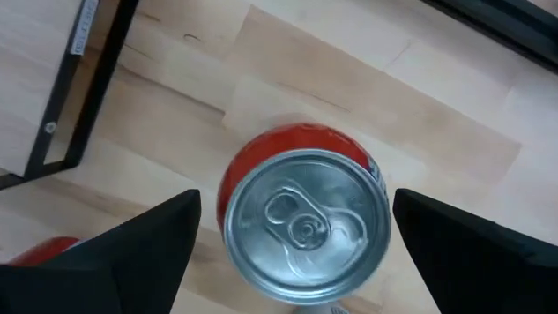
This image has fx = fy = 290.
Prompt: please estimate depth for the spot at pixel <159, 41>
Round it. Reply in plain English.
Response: 20cm from the camera.

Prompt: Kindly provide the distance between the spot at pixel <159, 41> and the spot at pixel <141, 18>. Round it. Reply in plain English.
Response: They're about 2cm apart.

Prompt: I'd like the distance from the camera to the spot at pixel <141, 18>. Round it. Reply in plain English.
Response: Depth: 19cm.

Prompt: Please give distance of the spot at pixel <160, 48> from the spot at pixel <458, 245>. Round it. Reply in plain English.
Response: Somewhere around 20cm.

